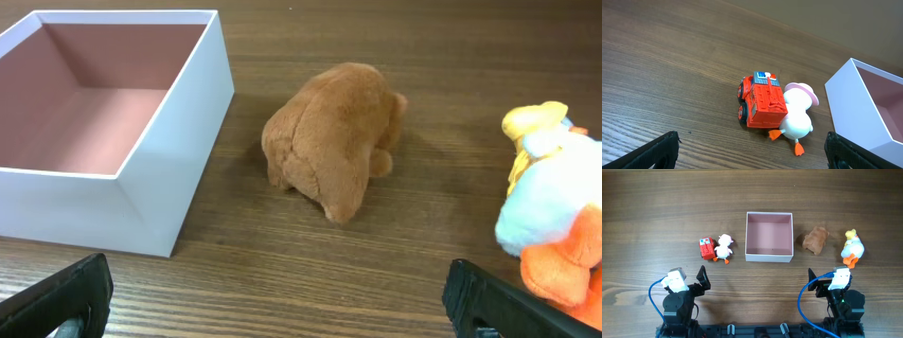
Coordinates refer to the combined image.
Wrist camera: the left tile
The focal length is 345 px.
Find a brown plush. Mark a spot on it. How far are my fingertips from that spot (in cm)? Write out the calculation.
Where the fingertips would meet: pixel (283, 272), depth ≈ 9.5 cm
Brown plush: pixel (335, 147), depth ≈ 22.0 cm
Forward = object depth - fingertip depth = 22.0 - 9.5 = 12.5 cm
Right of the fingertips ≈ 3.3 cm
Down from the fingertips ≈ -3.4 cm
Straight-line distance = √(forward² + right² + down²) = √(12.5² + 3.3² + (-3.4)²) = 13.4 cm
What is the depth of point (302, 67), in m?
0.40
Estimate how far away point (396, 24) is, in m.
0.45
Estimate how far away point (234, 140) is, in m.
0.32
